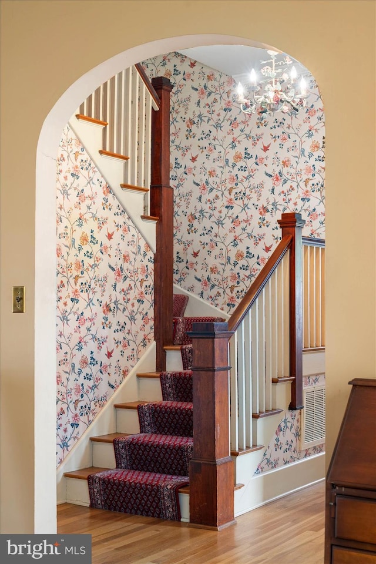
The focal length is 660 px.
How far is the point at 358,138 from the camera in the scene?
210cm

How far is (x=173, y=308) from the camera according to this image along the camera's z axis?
6238 millimetres

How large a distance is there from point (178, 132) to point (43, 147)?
13.3 feet

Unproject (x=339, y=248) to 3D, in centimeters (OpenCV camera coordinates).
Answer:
(48, -11, 212)

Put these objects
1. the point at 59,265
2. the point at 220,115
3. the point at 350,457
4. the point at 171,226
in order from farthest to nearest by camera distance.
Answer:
the point at 220,115 → the point at 171,226 → the point at 59,265 → the point at 350,457

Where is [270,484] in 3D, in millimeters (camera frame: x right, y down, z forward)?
(543, 1331, 4367)

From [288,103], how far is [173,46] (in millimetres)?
2939

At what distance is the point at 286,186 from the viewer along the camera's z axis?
6102mm

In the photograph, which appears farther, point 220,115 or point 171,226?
point 220,115

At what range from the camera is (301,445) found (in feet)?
15.9

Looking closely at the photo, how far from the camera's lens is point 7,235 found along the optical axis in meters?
2.85

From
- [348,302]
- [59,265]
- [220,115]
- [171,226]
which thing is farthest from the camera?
[220,115]

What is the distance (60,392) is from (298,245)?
1.97 m

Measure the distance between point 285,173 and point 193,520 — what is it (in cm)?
345

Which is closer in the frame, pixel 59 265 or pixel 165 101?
pixel 59 265

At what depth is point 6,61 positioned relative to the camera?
289 cm

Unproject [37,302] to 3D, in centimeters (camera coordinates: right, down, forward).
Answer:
(-63, 9, 279)

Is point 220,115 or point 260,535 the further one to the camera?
point 220,115

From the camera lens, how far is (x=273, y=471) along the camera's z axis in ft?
14.5

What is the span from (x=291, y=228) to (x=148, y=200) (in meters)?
1.17

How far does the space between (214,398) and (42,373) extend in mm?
1234

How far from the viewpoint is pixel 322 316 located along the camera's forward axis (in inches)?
209

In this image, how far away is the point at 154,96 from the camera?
5262mm
